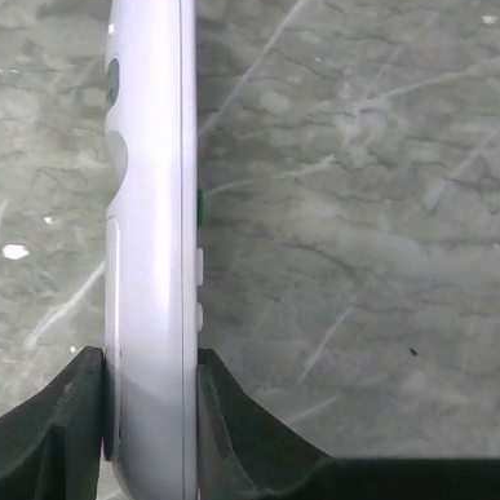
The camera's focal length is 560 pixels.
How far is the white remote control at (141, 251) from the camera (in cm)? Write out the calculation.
Physical size ~ 2.2 cm
Edges: (106, 251), (200, 252)
Size in pixels = sqrt((200 - 106)**2 + (252 - 251)**2) = 94 px
Distance = focal length * physical size / size in pixels = 560 * 2.2 / 94 = 13.1 cm
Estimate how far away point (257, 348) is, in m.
0.191
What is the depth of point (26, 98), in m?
0.182
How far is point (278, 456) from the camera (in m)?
0.077
